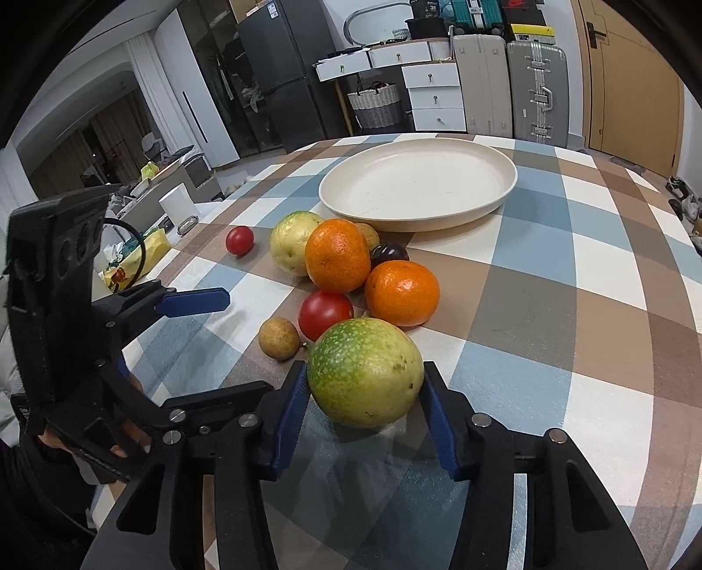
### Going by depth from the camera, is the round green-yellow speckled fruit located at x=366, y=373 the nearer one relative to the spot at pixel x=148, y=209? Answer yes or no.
yes

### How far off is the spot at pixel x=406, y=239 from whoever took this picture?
approx. 21.6 cm

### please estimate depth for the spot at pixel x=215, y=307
approx. 19.2 cm

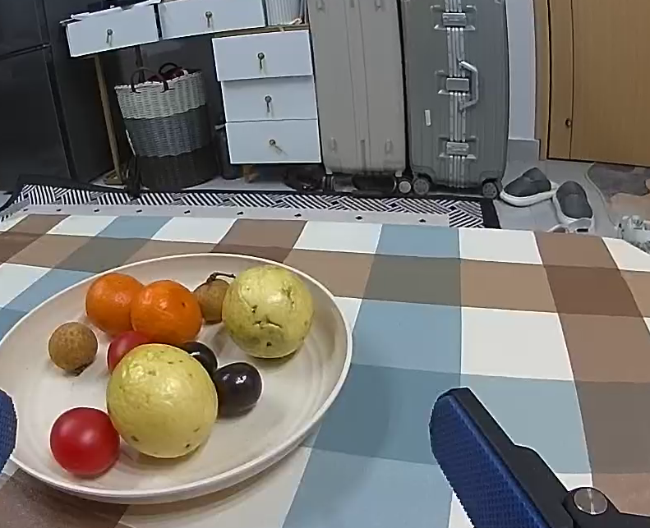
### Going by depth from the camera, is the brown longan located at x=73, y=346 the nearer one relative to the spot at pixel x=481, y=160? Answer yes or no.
yes

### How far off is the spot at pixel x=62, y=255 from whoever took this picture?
approx. 42.3 cm

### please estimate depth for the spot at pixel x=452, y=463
approx. 10.0 cm

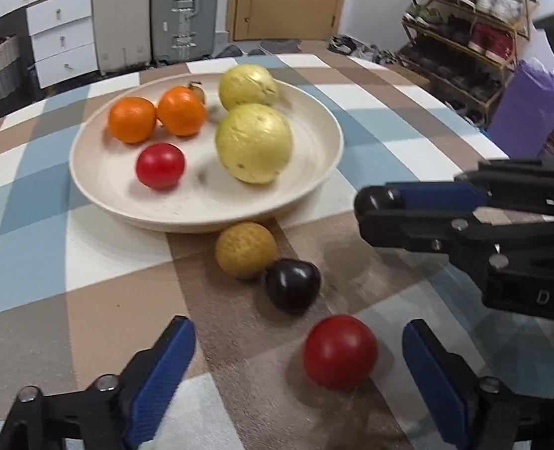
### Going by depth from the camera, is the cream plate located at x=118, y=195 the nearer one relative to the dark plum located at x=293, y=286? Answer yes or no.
no

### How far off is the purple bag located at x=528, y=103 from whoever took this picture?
approx. 104.5 cm

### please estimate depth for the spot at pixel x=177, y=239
approx. 19.8 cm

